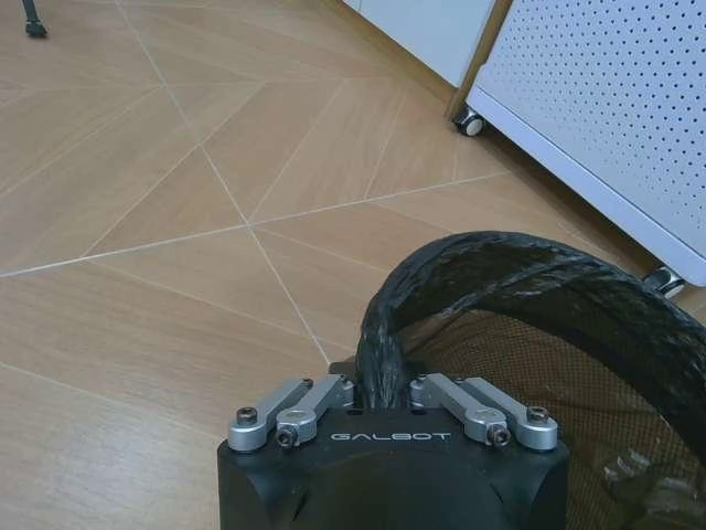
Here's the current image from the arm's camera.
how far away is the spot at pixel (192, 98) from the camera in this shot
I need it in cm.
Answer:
Around 79.9 cm.
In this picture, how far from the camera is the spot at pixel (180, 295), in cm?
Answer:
Around 50.2 cm.
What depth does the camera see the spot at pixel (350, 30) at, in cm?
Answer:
Around 121.2 cm.
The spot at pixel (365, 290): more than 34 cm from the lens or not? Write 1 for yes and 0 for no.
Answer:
1
